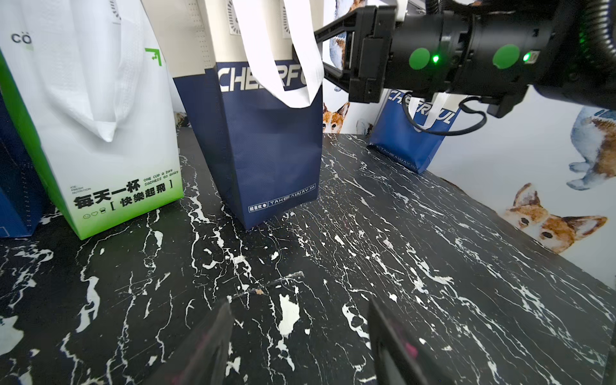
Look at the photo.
Input: Which way must the bag at [84, 76] move, left or right in the image, to line up with the gripper?
Output: right
Input: What horizontal direction, left or right, takes the white handle at [298, 98] to the bag at [84, 76] in this picture?
Output: left
